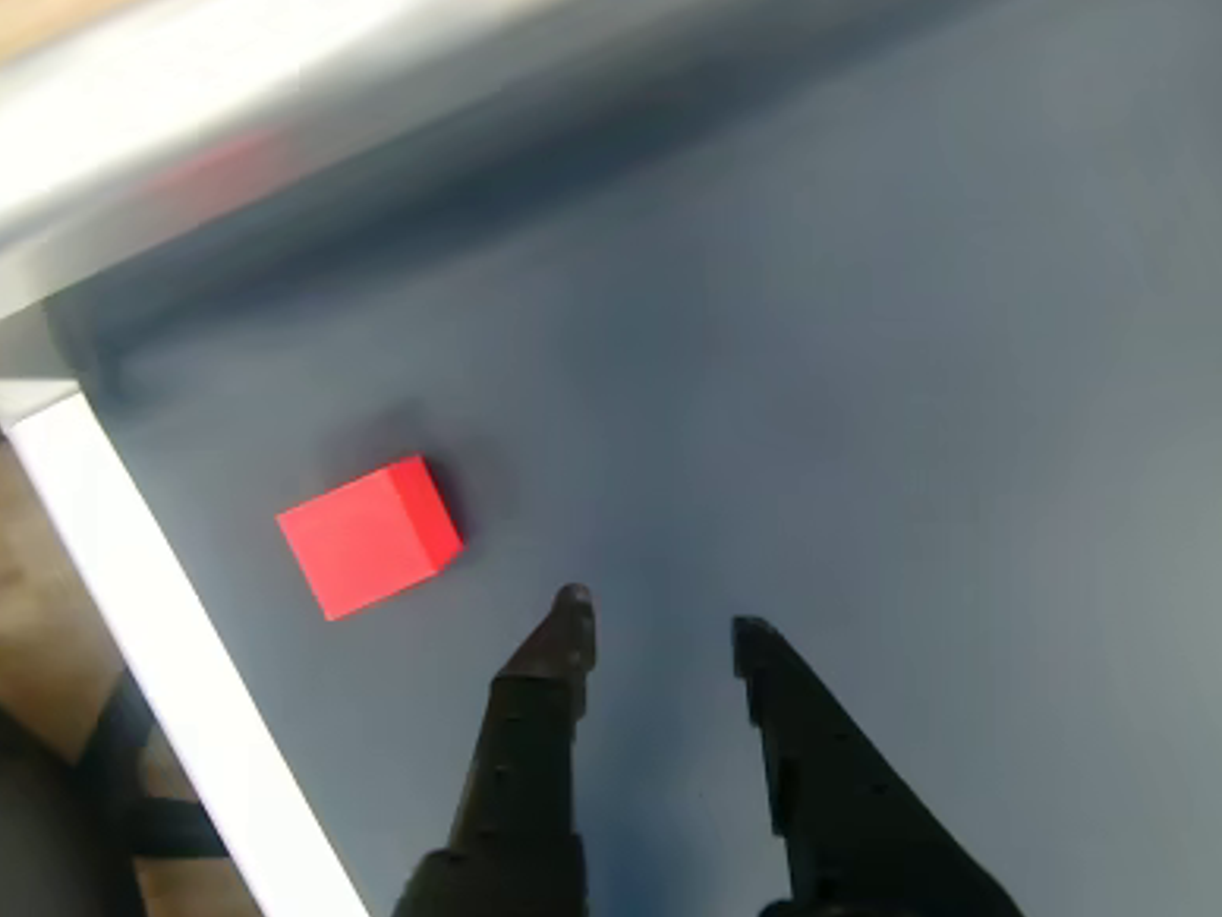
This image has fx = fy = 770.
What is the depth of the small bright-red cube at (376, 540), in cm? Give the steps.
Real size ~ 3.0 cm
Edges: (350, 481), (399, 590)
Apparent size = sqrt((399 - 350)**2 + (590 - 481)**2) = 120 px
Distance = focal length * real size / apparent size = 770 * 3.0 / 120 = 19.2 cm
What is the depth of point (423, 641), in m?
0.228
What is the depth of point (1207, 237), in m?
0.237
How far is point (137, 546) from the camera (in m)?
0.223
